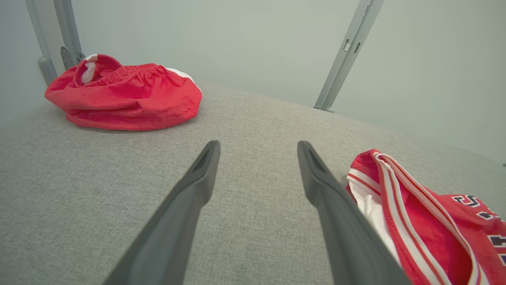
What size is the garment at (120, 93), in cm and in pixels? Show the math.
Actual size ≈ 22.2 cm
Opposite edges: (48, 86), (200, 101)
Size in pixels = √((200 − 48)² + (101 − 86)²) = 153 px
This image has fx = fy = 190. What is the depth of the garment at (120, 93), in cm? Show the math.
Distance from the camera = focal length × actual size ÷ size in pixels = 190 × 22.2 ÷ 153 = 27.6 cm
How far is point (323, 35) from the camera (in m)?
0.656
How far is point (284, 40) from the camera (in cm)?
67.5
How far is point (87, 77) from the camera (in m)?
0.303
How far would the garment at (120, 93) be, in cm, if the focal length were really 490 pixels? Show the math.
Distance from the camera = focal length × actual size ÷ size in pixels = 490 × 22.2 ÷ 153 = 71.1 cm
